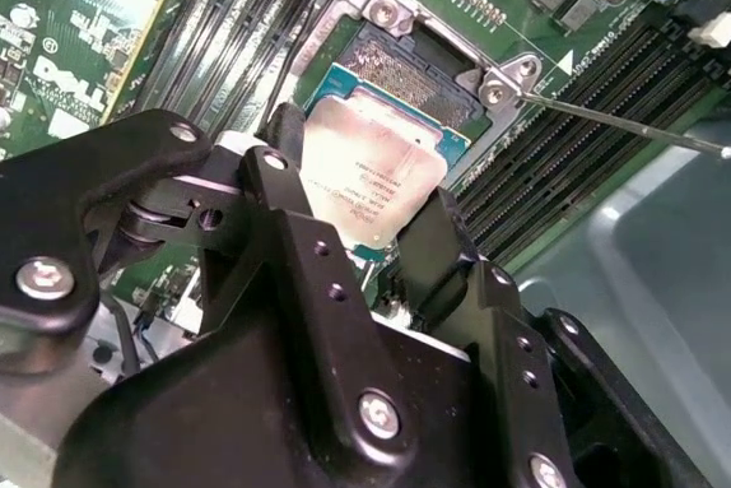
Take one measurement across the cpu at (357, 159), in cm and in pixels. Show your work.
Actual size ≈ 4.5 cm
Edge pixels: (303, 125), (424, 203)
Apparent size = √((424 - 303)² + (203 - 125)²) = 144 px
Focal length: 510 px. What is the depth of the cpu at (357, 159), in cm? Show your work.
Depth = focal length × actual size / apparent size = 510 × 4.5 / 144 = 15.9 cm
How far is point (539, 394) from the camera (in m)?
0.085
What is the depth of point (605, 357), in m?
0.112
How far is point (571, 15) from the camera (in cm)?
15.4
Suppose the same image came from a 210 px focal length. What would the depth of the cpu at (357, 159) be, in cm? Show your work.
Depth = focal length × actual size / apparent size = 210 × 4.5 / 144 = 6.6 cm
